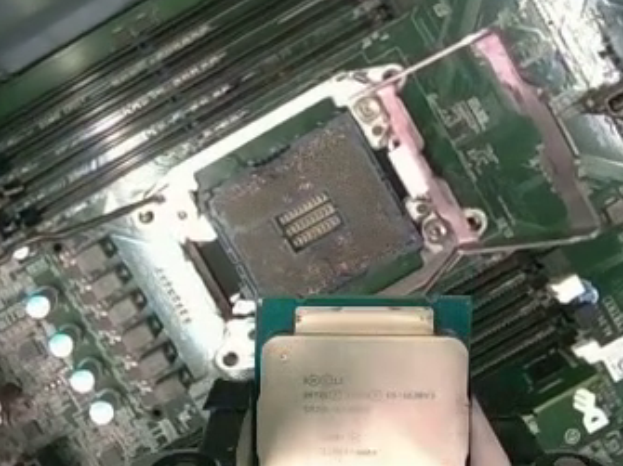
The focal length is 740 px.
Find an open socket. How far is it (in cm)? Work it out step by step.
Location: (307, 214)
Opposite edges: (187, 245), (559, 124)
Apparent size = sqrt((559 - 187)^2 + (245 - 124)^2) = 391 px
Physical size ≈ 13.2 cm
Distance = focal length * physical size / apparent size = 740 * 13.2 / 391 = 25.0 cm
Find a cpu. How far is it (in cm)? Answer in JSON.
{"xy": [363, 424], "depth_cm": 14.5}
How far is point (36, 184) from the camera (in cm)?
24.7
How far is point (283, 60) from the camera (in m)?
0.246
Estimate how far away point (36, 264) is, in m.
0.251
